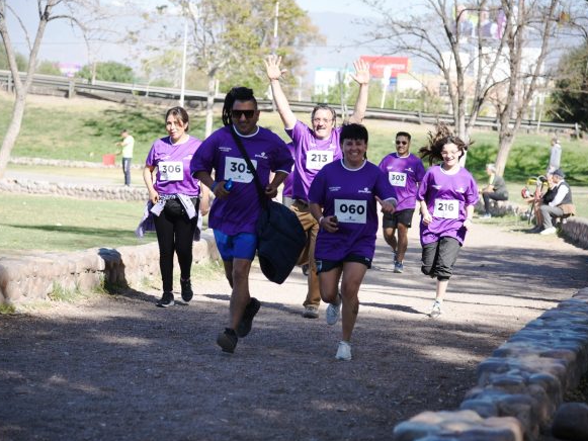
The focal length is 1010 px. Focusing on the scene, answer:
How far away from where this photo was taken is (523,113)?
36.5 metres

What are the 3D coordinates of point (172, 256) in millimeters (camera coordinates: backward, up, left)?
(-10532, -375, 1267)

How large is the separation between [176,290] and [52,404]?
5.91 metres

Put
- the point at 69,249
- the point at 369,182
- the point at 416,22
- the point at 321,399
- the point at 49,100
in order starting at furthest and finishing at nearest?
the point at 49,100 → the point at 416,22 → the point at 69,249 → the point at 369,182 → the point at 321,399

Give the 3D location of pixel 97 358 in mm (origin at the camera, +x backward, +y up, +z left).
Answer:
(-7404, -1015, 1442)

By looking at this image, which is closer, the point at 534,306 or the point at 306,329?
the point at 306,329

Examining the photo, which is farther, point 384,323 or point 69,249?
point 69,249

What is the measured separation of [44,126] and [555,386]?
50.5m

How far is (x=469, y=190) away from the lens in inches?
413

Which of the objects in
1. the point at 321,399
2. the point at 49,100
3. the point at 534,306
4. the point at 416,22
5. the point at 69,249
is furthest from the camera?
the point at 49,100

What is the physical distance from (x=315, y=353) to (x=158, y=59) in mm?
46985

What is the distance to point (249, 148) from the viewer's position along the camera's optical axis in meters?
8.01

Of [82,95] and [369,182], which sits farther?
[82,95]

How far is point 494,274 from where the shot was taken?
50.6 ft

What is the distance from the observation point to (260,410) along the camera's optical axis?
5.91 m

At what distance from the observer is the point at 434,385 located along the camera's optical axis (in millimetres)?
6793

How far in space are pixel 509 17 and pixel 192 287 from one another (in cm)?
2221

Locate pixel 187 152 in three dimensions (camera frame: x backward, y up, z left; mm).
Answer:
(-10330, 698, 1086)

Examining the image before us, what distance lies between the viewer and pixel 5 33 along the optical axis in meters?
30.6

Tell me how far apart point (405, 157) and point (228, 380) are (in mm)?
8788

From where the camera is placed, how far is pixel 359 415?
5.85 metres

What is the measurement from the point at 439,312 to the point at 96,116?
47.8 meters
